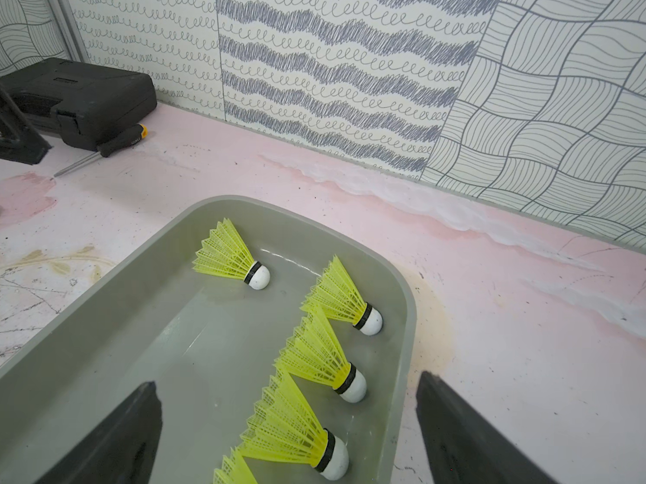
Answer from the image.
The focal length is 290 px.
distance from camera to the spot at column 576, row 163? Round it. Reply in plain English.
I'd estimate 47 cm.
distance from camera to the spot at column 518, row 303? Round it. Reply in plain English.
I'd estimate 38 cm.
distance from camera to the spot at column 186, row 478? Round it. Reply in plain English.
I'd estimate 21 cm.
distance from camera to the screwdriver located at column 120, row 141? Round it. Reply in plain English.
I'd estimate 44 cm.
